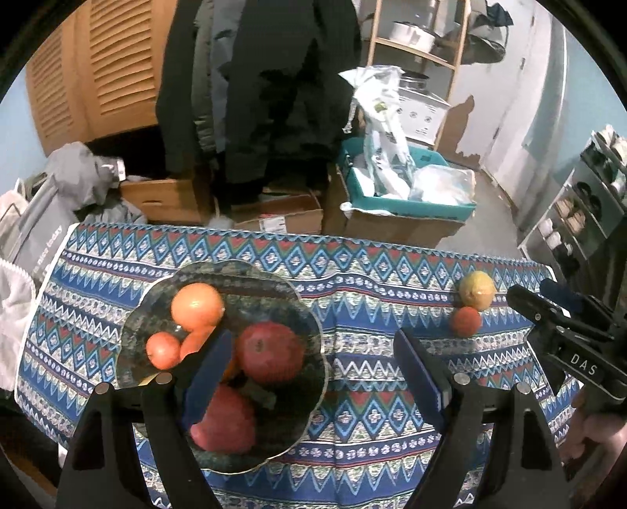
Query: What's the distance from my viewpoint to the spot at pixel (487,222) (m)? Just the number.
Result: 1.129
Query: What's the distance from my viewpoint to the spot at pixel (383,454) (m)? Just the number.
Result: 0.192
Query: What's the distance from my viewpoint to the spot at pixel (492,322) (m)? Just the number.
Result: 0.326
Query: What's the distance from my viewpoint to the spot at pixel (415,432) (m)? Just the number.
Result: 0.215
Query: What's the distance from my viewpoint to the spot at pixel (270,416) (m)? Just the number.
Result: 0.213
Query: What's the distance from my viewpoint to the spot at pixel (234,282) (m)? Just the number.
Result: 0.295
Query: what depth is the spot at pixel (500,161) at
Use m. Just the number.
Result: 1.308
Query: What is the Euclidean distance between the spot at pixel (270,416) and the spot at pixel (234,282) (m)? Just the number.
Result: 0.168
